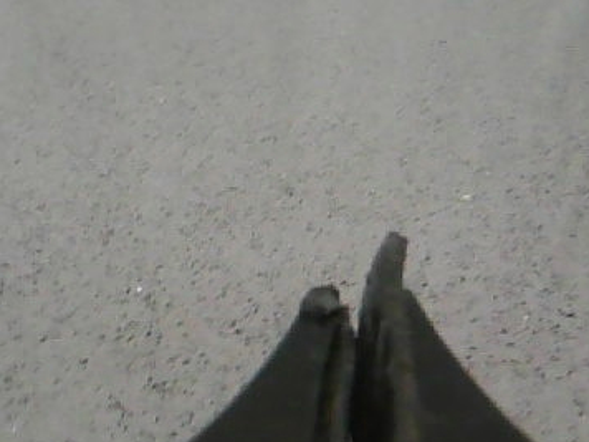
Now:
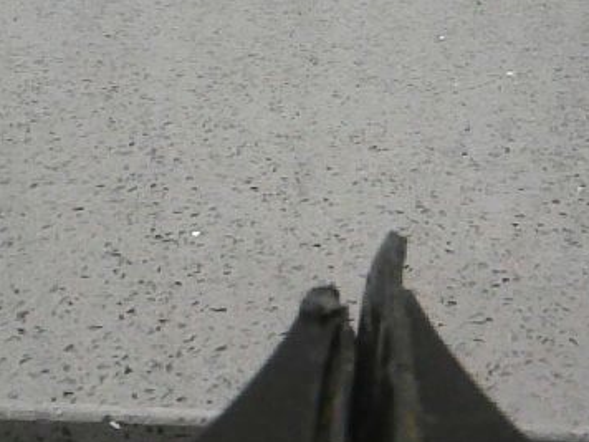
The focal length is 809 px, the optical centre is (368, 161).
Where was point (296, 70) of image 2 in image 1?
[274, 200]
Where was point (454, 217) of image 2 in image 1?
hidden
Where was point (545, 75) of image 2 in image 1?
[498, 193]
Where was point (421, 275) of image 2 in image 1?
hidden
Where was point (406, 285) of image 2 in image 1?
hidden
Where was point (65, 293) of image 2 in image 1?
out of view
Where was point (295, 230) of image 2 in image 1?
hidden
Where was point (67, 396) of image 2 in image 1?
out of view
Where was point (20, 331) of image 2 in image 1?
out of view
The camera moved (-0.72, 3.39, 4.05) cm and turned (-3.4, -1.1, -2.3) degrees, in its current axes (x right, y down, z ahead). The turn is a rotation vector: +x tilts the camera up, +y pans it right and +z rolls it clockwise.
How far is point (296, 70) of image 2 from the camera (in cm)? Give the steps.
Match in image 1: (274, 200)
Lens distortion: small
Without the rotation = (274, 200) rotated by (3.4, 1.1, 2.3) degrees = (289, 148)
Parallax in y = 148 - 70 = 78 px
Pixels from centre = 148 - 161 = -13 px
Depth = (focal length * move down - pixels from centre * move ahead) / parallax = (809 * 3.39 - (-13) * 4.05) / 78 = (2742.51 - (-52.65)) / 78 = 2795.16 / 78 = 35.8 cm
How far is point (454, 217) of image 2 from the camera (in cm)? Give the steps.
Match in image 1: hidden, so can't triangulate
Depth: about 26.3 cm
